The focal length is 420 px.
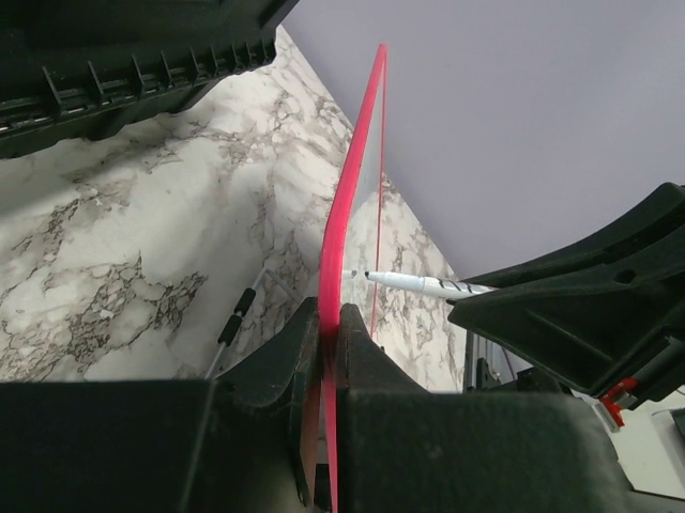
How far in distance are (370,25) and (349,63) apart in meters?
0.076

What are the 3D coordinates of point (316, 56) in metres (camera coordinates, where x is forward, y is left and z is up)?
(0.800, 0.056, 0.395)

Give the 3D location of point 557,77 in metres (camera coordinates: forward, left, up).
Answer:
(0.709, -0.362, 0.315)

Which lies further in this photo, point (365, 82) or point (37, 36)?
point (365, 82)

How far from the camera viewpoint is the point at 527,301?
0.205 meters

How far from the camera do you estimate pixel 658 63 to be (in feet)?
2.166

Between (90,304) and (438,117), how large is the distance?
2.281 feet

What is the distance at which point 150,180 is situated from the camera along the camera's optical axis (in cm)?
34.6

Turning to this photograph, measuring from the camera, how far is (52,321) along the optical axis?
23.9cm

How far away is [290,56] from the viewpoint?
730mm

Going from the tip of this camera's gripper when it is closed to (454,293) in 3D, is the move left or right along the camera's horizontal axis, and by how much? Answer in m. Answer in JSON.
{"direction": "right", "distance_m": 0.062}

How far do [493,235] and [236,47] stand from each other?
26.80 inches

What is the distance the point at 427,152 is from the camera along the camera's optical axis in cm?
82.3

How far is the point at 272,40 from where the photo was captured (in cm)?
37.0

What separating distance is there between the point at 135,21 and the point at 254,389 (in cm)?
20.2

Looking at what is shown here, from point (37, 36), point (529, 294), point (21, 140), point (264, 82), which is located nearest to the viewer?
point (37, 36)

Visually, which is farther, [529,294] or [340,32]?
[340,32]

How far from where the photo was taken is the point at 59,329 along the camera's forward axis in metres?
0.239

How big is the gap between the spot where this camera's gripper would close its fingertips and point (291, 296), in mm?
276

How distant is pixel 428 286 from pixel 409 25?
2.236 feet

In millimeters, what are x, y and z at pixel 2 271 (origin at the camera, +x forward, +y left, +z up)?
(230, 191, -6)

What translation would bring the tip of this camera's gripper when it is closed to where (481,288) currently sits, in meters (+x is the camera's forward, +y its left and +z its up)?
(0.068, -0.077, 0.005)

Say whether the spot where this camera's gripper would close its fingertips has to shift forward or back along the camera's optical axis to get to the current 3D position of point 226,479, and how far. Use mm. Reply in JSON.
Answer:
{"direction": "back", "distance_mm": 111}

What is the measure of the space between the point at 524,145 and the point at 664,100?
0.711 ft

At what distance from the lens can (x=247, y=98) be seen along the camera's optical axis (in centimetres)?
54.1

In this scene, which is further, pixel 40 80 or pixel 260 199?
pixel 260 199

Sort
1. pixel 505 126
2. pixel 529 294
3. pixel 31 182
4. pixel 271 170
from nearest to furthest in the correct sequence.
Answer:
pixel 529 294, pixel 31 182, pixel 271 170, pixel 505 126
